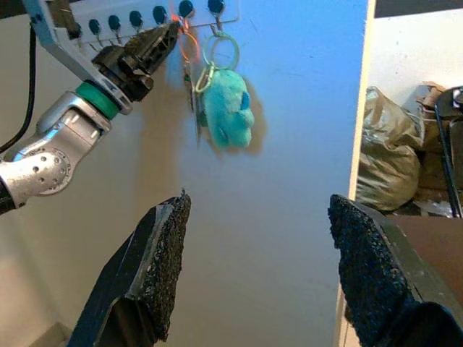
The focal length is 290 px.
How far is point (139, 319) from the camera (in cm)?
7.1
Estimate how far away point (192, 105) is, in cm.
39.1
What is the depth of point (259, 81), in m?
0.342
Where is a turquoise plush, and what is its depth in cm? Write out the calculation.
Pixel: (226, 99)
Opposite edges: (220, 69), (235, 146)
Span in pixels = √((235 - 220)² + (146 - 69)²) = 78 px
Physical span ≈ 9.4 cm
Distance = focal length · physical span / span in pixels = 290 · 9.4 / 78 = 34.9 cm
